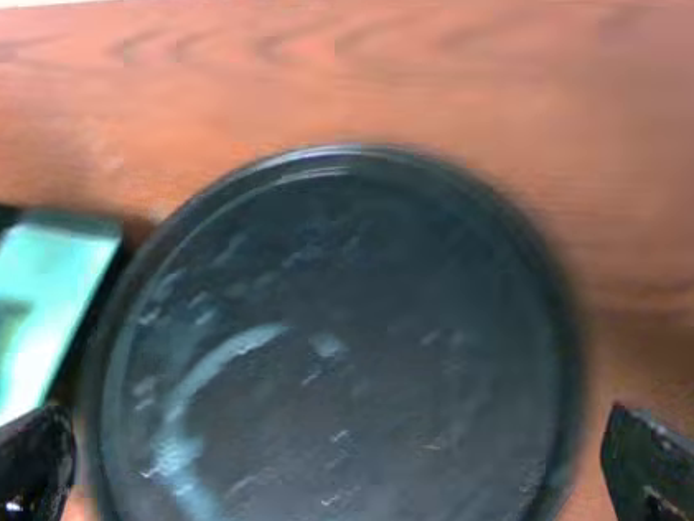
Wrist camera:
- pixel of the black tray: 351,254
